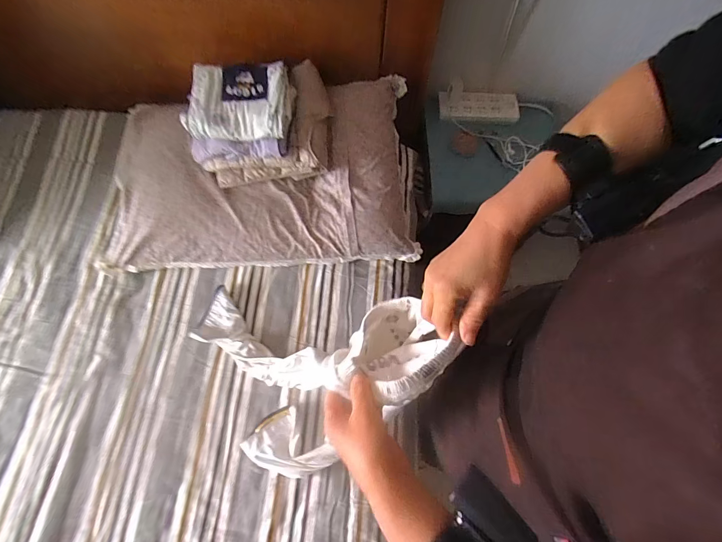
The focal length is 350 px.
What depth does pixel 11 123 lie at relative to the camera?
3.005ft

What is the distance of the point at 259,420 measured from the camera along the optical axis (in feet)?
2.342

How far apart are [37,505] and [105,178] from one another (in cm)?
71.2

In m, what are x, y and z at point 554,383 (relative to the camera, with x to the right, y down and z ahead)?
(0.129, 0.075, 0.233)

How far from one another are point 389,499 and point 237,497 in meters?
0.530

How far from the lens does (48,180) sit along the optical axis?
87.9cm

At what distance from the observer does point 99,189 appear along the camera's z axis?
2.890ft

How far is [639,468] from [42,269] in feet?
3.585

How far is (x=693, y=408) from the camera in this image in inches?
5.72

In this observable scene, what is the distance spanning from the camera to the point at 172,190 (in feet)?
2.598

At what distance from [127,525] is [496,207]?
84.2cm

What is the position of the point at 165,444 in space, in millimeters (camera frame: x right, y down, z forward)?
(-392, 347, 700)

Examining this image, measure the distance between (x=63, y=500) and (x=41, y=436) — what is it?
13.2 centimetres

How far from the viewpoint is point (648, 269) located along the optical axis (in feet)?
0.630

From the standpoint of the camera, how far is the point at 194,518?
0.662 metres

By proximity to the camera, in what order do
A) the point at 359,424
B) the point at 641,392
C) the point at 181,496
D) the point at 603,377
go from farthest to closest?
the point at 181,496 > the point at 359,424 > the point at 603,377 > the point at 641,392

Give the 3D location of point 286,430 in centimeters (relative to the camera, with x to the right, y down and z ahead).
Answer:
(-15.0, 32.1, 70.1)

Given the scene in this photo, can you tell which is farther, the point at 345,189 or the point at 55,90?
the point at 55,90

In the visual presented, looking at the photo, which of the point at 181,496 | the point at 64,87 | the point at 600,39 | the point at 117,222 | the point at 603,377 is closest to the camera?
the point at 603,377

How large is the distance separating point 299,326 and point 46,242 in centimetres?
64.9

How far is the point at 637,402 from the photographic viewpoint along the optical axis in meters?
0.168

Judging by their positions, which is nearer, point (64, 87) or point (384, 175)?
point (384, 175)

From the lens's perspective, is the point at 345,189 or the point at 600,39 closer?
the point at 345,189
